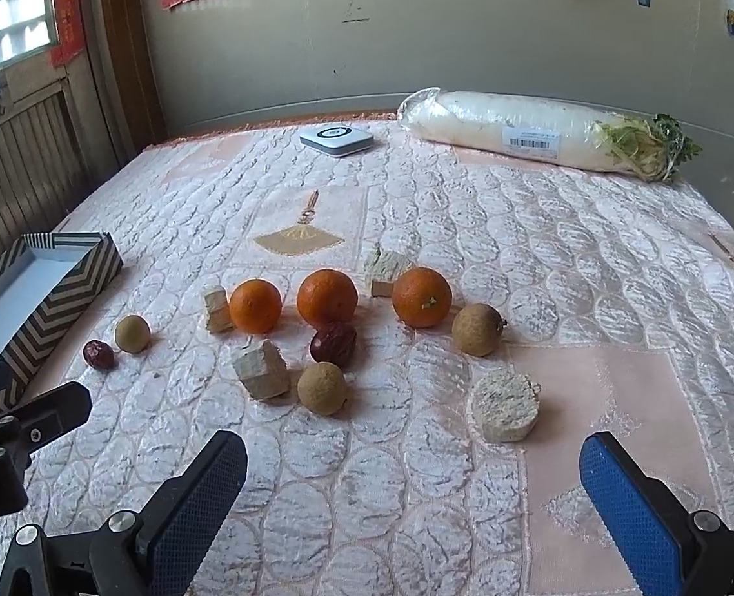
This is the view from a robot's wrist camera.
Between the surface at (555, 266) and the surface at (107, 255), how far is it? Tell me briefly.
Around 35.9 cm, point to point.
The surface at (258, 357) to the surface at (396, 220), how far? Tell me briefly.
Close to 17.5 cm.
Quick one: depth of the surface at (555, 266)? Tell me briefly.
About 25.4 cm from the camera.
